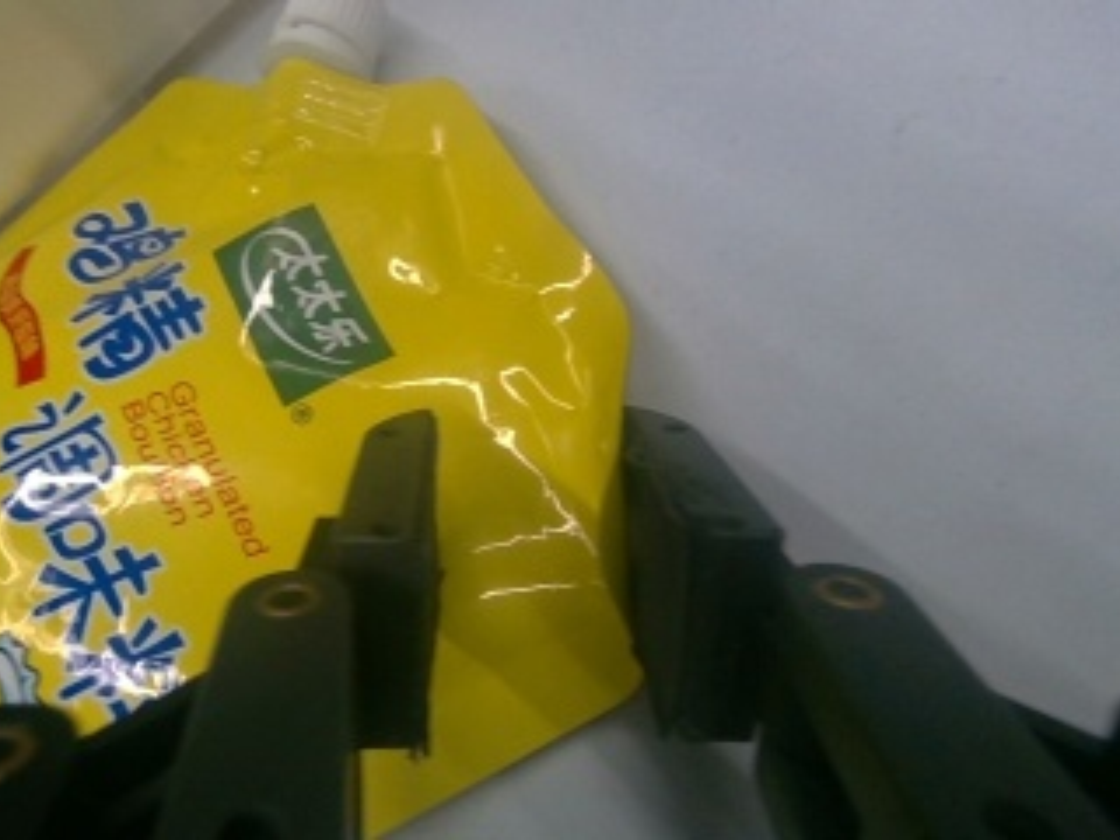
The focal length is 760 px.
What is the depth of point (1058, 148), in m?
0.109
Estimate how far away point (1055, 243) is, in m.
0.104
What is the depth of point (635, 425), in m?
0.098
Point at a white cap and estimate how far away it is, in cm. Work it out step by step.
Pixel: (316, 33)
Edges: (274, 38), (379, 38)
Span in the image = 379 − 274 = 105 px
True span ≈ 2.0 cm
Distance from the camera = focal length × true span / span in the image = 760 × 2.0 / 105 = 14.5 cm
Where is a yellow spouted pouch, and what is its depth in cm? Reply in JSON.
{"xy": [295, 271], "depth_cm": 12.6}
